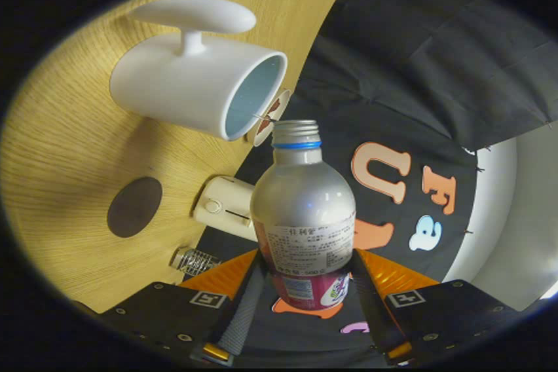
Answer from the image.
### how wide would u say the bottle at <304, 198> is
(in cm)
approx. 5.8 cm

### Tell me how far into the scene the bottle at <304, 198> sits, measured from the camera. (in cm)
approx. 10.4 cm

